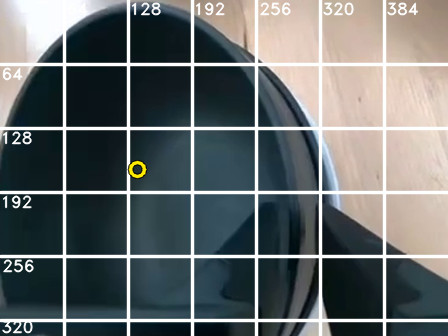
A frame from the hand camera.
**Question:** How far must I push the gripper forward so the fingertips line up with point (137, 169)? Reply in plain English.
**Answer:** For the fingertips to be even with point (137, 169), the arm must advance 6.2 cm.

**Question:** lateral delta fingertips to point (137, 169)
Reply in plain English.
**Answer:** To line the gripper up with point (137, 169), it needs to move 6.4 cm to the left.

